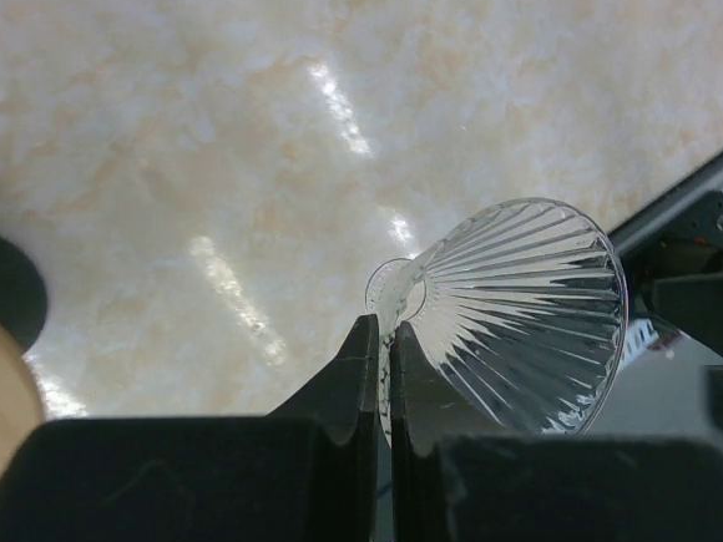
[request] What's the depth to pixel (102, 461)? Roughly is fine. Answer in a sentence.
[reply] Relative to the camera, pixel (102, 461) sits at a depth of 33mm.
[request] dist pixel (3, 167) to pixel (52, 272)? Roughly is fine. Answer in a sentence.
[reply] The 3D distance between pixel (3, 167) and pixel (52, 272) comes to 64mm.
[request] Compute the depth of pixel (39, 269) in camera coordinates. Roughly is fine. Answer in a sentence.
[reply] From the lens, pixel (39, 269) is about 297mm away.
[request] From where this photo was taken, how far away is pixel (581, 10)? Roughly is fine. Answer in a sentence.
[reply] The distance from the camera to pixel (581, 10) is 383mm.
[request] Need depth of pixel (244, 315) from the camera. Roughly is fine. Answer in a sentence.
[reply] Pixel (244, 315) lies at roughly 349mm from the camera.
